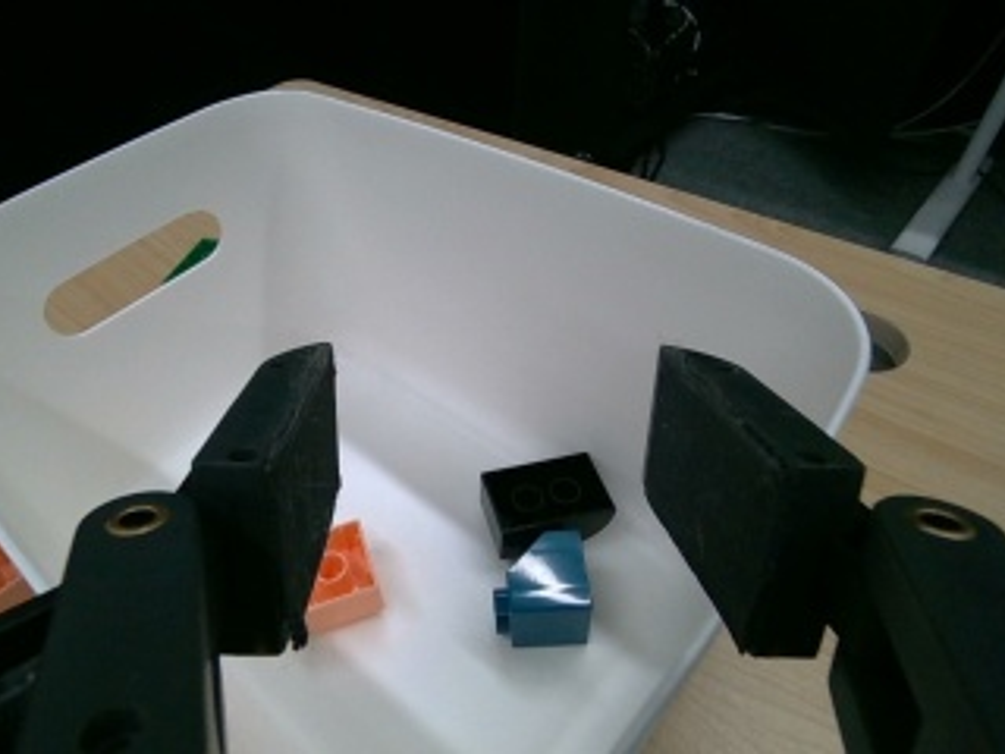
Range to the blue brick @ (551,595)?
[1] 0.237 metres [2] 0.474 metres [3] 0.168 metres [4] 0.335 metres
[1]
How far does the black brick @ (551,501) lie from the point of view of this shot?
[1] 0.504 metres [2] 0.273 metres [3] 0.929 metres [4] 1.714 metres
[2]
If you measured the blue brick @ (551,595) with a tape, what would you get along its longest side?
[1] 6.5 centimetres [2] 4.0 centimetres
[2]
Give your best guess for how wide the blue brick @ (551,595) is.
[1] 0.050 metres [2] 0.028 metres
[2]
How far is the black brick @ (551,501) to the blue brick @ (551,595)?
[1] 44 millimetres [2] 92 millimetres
[1]
